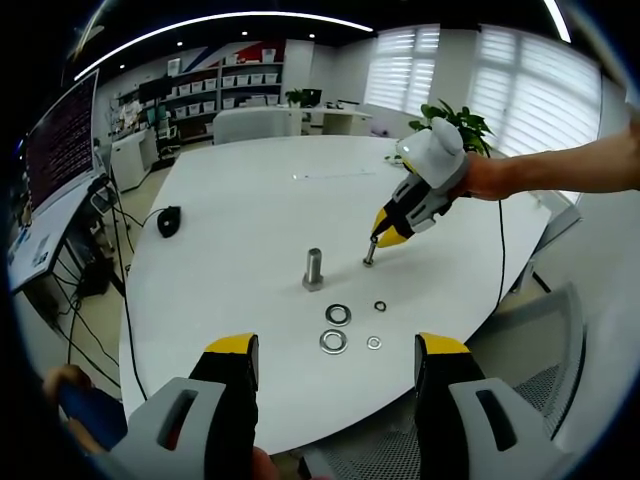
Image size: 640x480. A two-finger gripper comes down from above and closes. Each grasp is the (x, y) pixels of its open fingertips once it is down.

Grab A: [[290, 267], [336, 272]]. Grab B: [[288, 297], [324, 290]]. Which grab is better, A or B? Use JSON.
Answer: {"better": "A", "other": "misses"}

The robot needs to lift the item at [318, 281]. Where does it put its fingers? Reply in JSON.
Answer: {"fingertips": [[292, 265], [335, 269]]}

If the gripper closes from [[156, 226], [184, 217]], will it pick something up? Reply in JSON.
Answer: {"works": true}

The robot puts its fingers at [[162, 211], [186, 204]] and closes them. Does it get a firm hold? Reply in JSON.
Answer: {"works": false, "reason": "misses"}

